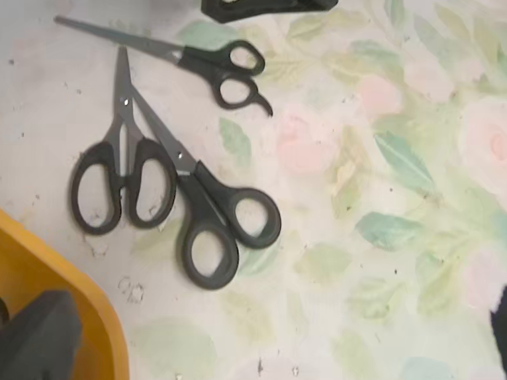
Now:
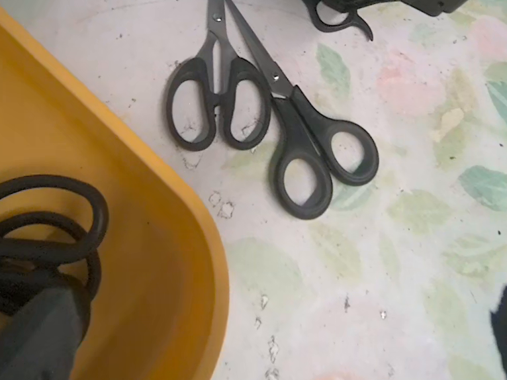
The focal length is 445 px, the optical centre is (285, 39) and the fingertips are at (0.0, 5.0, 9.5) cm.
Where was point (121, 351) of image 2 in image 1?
out of view
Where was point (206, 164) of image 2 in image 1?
[115, 250]
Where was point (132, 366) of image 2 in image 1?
out of view
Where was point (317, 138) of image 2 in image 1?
[222, 208]
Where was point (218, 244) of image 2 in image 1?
[118, 331]
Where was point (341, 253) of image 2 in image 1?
[252, 318]
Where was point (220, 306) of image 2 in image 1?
out of view
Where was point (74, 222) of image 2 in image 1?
out of view
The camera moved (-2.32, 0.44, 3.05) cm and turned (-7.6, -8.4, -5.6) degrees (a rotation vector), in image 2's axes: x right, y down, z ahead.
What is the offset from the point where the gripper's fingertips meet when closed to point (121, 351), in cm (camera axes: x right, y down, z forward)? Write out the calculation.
Same point in image 1: out of view, so can't triangulate
Depth ≈ 19.8 cm
Right of the camera ≈ -7.3 cm
Down from the camera ≈ 12.9 cm
From the fingertips = (right, down, depth) - fingertips = (-7.3, 12.9, 19.8) - (0.0, 5.0, 9.5) = (-7.3, 7.9, 10.3) cm
If I closed now, would that point be between the fingertips? no
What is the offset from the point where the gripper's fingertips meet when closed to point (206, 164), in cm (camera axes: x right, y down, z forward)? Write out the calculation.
Same point in image 1: (115, 250)
Lens distortion: small
Corrected for the turn = (115, 250) rotated by (7.6, 8.4, 5.6) degrees = (177, 161)
Parallax in x = 177 - 206 = -29 px
Pixels from centre = 177 - 285 = -108 px
Depth = (focal length * move right - pixels from centre * move ahead) / parallax = (445 * (-2.32) - (-108) * 3.05) / (-29) = (-1032.4 - (-329.4)) / (-29) = -703 / (-29) = 24.2 cm
Right of the camera ≈ -4.3 cm
Down from the camera ≈ 6.3 cm
From the fingertips = (right, down, depth) - fingertips = (-4.3, 6.3, 24.2) - (0.0, 5.0, 9.5) = (-4.3, 1.3, 14.7) cm
If I closed now, would that point be between the fingertips? no
